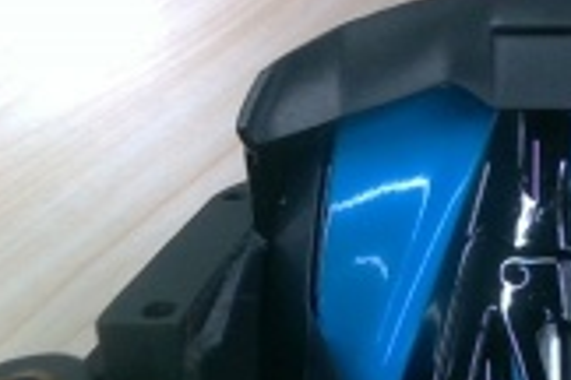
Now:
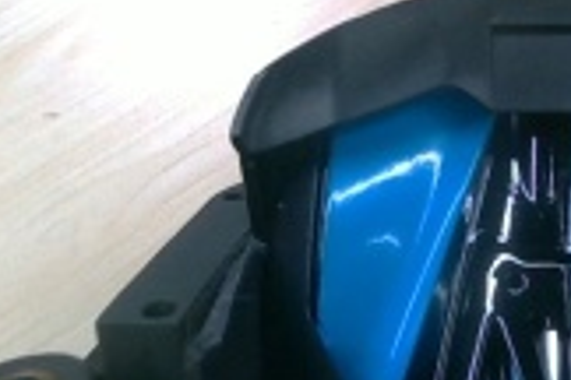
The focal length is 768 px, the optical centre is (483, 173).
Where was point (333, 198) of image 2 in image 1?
moved
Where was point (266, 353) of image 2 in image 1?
on the gripper
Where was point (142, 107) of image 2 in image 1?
out of view
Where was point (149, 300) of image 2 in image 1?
on the gripper
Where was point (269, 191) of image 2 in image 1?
on the gripper
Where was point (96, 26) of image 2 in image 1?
out of view
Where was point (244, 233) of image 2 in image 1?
on the gripper
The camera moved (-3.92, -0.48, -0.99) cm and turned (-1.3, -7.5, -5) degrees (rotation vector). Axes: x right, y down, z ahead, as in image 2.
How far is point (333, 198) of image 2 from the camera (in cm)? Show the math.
Same point in image 1: it moved, so can't triangulate
Estimated depth ≈ 7.3 cm
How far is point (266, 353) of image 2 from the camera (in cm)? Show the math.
Same point in image 1: it moves with the camera, so can't triangulate
Estimated depth ≈ 7.8 cm
